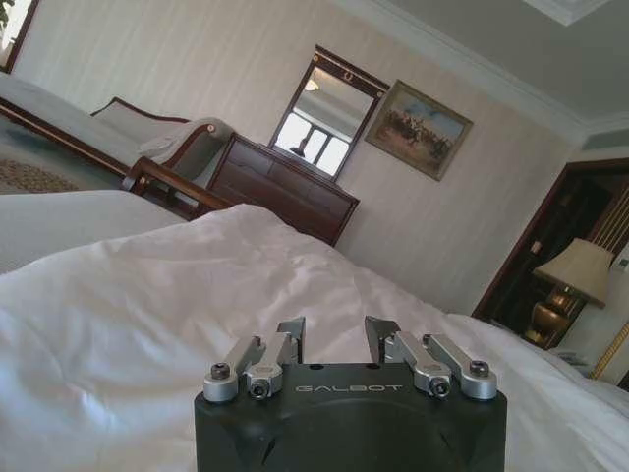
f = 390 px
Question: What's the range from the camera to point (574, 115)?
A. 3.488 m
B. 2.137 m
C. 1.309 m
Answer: A

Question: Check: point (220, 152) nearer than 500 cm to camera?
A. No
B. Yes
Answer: B

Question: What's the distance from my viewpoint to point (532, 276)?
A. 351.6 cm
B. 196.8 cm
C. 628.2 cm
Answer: A

